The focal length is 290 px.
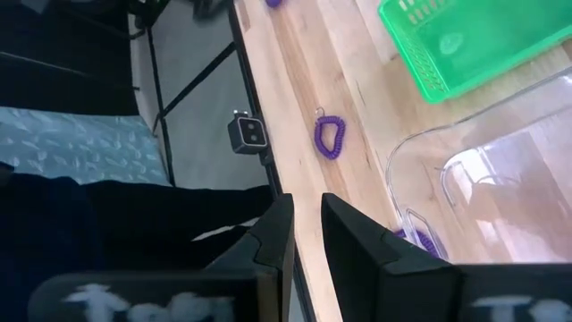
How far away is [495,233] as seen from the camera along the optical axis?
25.1 centimetres

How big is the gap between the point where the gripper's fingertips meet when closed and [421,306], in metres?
0.065

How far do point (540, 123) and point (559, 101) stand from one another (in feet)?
0.066

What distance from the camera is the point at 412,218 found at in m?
0.296

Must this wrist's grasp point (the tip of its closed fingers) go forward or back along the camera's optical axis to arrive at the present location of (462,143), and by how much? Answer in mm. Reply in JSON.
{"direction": "forward", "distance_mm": 161}

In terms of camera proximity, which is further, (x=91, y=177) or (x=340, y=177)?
(x=91, y=177)

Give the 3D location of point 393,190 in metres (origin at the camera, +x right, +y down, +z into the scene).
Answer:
(0.116, 0.031, 0.310)

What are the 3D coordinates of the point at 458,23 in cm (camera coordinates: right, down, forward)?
(16.6, -13.0, 27.5)

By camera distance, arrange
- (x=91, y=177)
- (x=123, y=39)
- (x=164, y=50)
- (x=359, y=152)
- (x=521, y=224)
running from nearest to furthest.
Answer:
(x=521, y=224), (x=359, y=152), (x=91, y=177), (x=164, y=50), (x=123, y=39)

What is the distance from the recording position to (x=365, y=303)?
0.067 metres

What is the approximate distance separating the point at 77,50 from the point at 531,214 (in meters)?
2.946

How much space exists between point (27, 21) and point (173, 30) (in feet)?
3.340

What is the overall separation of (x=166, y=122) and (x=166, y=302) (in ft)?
8.075

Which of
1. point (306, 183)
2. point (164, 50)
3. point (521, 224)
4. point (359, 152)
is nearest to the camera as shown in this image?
point (521, 224)

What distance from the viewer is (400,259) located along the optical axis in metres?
0.060

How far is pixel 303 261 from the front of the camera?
14.96 inches

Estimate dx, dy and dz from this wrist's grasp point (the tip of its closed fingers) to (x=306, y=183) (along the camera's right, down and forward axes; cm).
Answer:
(1.7, 1.2, 27.4)

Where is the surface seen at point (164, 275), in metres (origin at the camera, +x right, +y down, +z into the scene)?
(-0.015, 0.014, 0.036)

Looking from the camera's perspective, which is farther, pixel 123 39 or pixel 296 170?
pixel 123 39

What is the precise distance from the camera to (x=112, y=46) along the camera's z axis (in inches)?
102.68

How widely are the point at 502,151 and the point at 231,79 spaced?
5.548 feet

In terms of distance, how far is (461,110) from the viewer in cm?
27.2

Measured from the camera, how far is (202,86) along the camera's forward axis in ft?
6.524

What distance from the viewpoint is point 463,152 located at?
27.0cm

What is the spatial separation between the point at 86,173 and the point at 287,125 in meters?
1.875

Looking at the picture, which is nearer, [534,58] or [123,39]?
[534,58]

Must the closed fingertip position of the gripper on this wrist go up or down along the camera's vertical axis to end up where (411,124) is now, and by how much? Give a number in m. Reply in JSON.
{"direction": "up", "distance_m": 0.055}
